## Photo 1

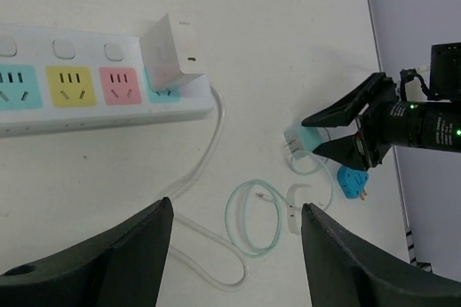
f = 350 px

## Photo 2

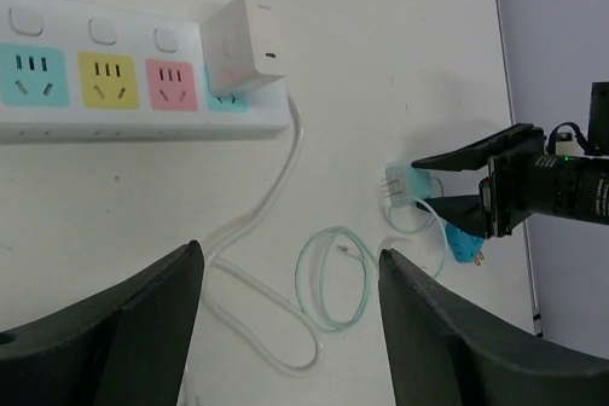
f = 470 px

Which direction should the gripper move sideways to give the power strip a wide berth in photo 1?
right

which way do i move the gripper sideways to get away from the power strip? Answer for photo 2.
right

